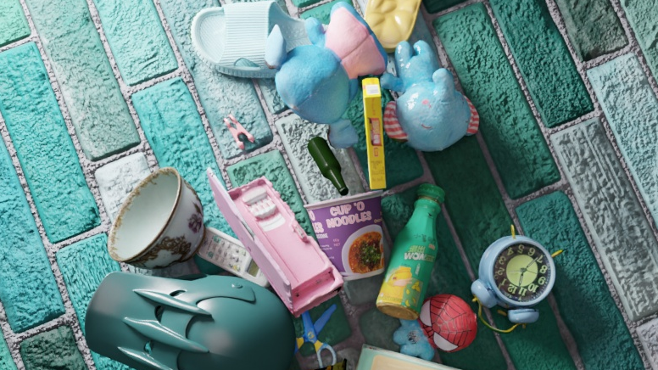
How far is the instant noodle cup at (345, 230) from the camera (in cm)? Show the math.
Opposite edges: (342, 196), (361, 279)
Real size ≈ 12.7 cm
Apparent size = √((361 − 342)² + (279 − 196)²) = 85 px
Focal length ≈ 780 px
Distance from the camera = focal length × real size / apparent size = 780 × 12.7 / 85 = 116.5 cm
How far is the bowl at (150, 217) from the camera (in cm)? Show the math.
Opposite edges: (160, 168), (159, 268)
Real size ≈ 15.0 cm
Apparent size = √((160 − 159)² + (268 − 168)²) = 100 px
Distance from the camera = focal length × real size / apparent size = 780 × 15.0 / 100 = 117.0 cm
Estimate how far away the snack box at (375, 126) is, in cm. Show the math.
Opposite edges: (371, 77), (378, 189)
Real size ≈ 16.9 cm
Apparent size = √((378 − 371)² + (189 − 77)²) = 112 px
Distance from the camera = focal length × real size / apparent size = 780 × 16.9 / 112 = 117.7 cm
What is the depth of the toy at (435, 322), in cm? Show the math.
Opposite edges: (393, 334), (476, 334)
Real size ≈ 12.8 cm
Apparent size = 476 − 393 = 83 px
Distance from the camera = focal length × real size / apparent size = 780 × 12.8 / 83 = 120.3 cm
